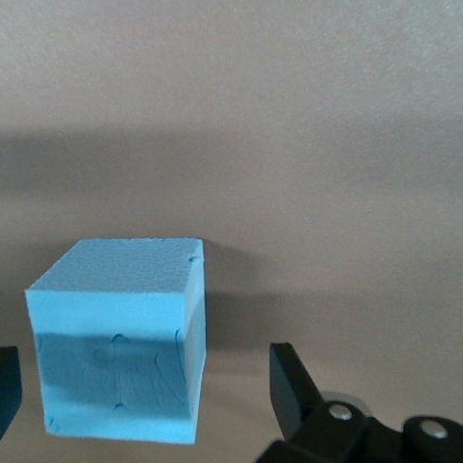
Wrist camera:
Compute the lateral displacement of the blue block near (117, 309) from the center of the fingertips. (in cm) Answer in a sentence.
I'd say 0.8 centimeters to the left.

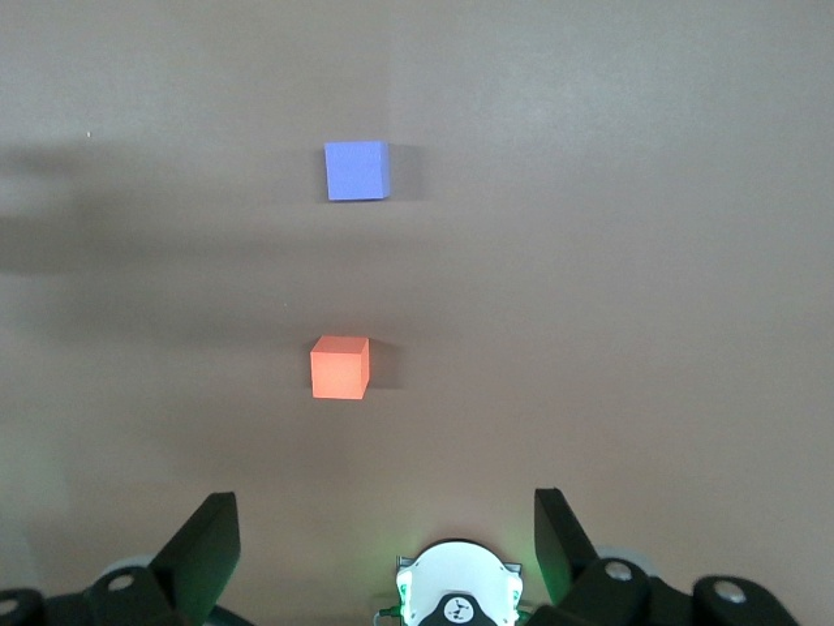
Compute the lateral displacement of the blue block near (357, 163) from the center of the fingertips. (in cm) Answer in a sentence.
I'd say 5.2 centimeters to the left.

